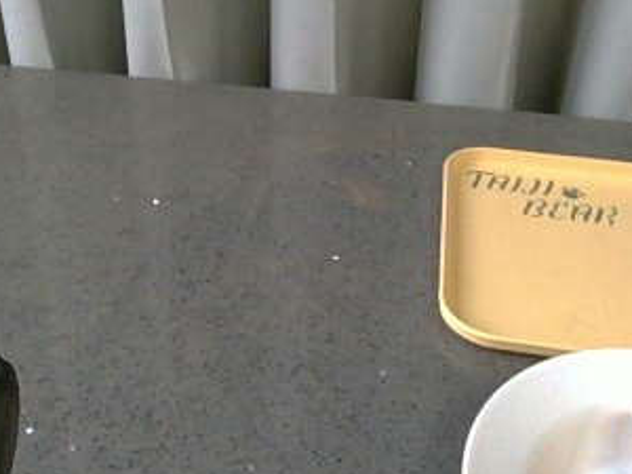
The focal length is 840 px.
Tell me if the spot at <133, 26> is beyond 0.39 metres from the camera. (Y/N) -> Y
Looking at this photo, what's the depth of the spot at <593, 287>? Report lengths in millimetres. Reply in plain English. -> The distance between the lens and the spot at <593, 287> is 526 millimetres.
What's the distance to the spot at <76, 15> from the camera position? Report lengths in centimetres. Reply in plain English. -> The distance between the lens and the spot at <76, 15> is 74.9 centimetres.
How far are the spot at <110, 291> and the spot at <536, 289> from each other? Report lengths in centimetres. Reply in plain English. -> The actual distance between the spot at <110, 291> and the spot at <536, 289> is close to 25.9 centimetres.
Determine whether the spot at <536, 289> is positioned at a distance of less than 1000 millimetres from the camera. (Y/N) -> Y
